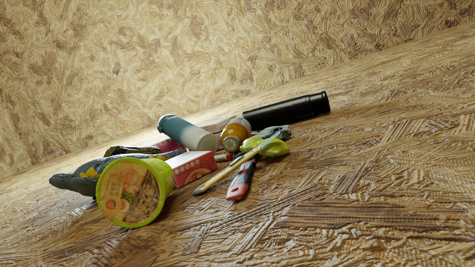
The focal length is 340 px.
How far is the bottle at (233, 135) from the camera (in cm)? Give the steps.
Opposite edges: (246, 119), (224, 149)
Real span parallel to the image plane: about 9.2 cm
Apparent span = sqrt((246 - 224)^2 + (149 - 119)^2) = 37 px
Depth = focal length * real span / apparent span = 340 * 9.2 / 37 = 84.5 cm
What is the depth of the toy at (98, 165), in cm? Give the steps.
Opposite edges: (72, 190), (183, 149)
Real span parallel to the image plane: about 28.3 cm
Apparent span = sqrt((183 - 72)^2 + (190 - 149)^2) = 118 px
Depth = focal length * real span / apparent span = 340 * 28.3 / 118 = 81.5 cm
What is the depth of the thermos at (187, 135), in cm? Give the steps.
Opposite edges: (158, 120), (216, 150)
Real span parallel to the image plane: about 17.3 cm
Apparent span = sqrt((216 - 158)^2 + (150 - 120)^2) = 65 px
Depth = focal length * real span / apparent span = 340 * 17.3 / 65 = 90.5 cm
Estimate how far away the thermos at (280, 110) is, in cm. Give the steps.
Opposite edges: (249, 122), (329, 101)
Real span parallel to the image plane: about 23.5 cm
Apparent span = sqrt((329 - 249)^2 + (122 - 101)^2) = 83 px
Depth = focal length * real span / apparent span = 340 * 23.5 / 83 = 96.3 cm
